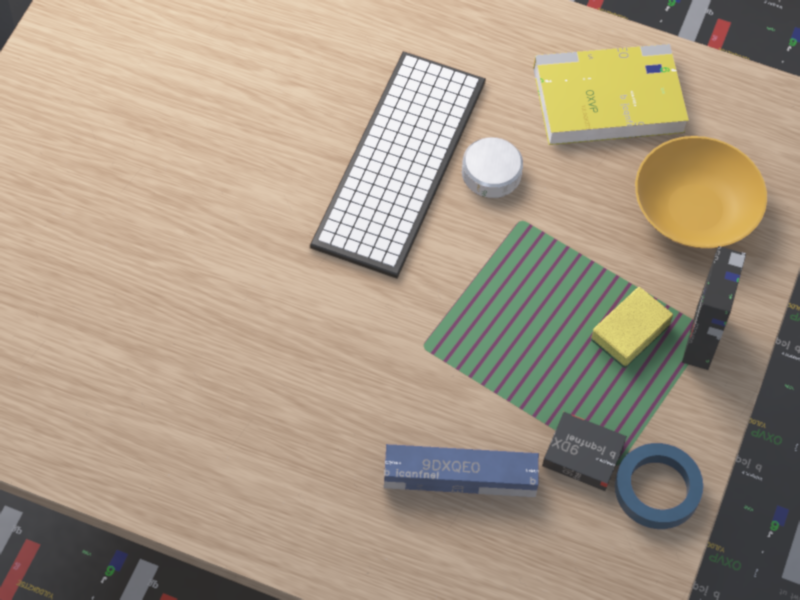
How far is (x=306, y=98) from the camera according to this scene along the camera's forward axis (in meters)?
2.719

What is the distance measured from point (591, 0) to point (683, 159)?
4.056 ft

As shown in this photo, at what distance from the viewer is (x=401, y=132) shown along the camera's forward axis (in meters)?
2.675

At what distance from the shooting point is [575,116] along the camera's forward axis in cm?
268.1

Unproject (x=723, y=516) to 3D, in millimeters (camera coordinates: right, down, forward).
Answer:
(565, 378, 3281)

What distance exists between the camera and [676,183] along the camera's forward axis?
2.663m

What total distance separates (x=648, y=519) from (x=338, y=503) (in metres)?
0.396

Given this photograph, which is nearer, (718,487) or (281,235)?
(718,487)

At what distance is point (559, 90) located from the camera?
2702 millimetres

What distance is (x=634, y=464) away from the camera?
7.957 ft

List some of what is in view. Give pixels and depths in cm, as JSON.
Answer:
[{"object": "can", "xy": [492, 167], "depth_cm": 263.0}, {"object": "keyboard", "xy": [398, 165], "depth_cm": 264.7}]

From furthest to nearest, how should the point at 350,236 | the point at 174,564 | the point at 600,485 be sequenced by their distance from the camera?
1. the point at 174,564
2. the point at 350,236
3. the point at 600,485

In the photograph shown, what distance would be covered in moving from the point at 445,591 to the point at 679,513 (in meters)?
0.316

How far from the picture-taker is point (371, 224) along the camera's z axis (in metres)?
2.598

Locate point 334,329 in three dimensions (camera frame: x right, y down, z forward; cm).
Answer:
(-8.8, 4.0, 253.5)

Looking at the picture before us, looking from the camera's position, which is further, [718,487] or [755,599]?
[755,599]

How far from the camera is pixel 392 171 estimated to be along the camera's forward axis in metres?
2.642

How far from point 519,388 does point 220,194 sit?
0.507 m
